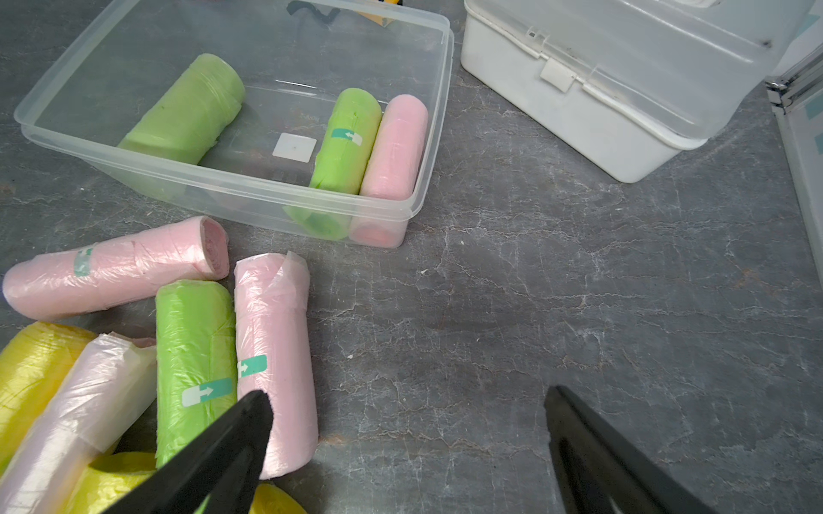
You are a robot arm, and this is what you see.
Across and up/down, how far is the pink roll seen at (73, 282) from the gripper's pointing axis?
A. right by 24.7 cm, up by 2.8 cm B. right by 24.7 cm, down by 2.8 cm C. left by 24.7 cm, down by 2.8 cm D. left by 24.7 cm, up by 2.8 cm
C
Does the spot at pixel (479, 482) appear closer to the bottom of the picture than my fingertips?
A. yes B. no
A
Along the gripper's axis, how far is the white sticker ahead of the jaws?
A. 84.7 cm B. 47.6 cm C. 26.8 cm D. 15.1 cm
C
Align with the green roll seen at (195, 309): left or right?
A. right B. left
B
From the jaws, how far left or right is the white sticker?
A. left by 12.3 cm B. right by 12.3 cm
A
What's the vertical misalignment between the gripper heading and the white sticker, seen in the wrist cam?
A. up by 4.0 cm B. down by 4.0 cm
A
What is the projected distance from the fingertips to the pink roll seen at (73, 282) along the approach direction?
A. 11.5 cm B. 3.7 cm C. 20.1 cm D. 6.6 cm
A
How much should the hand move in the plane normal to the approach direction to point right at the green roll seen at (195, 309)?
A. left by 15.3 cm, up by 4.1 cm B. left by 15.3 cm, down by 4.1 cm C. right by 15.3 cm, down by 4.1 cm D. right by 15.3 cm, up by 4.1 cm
B
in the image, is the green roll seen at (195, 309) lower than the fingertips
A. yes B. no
B
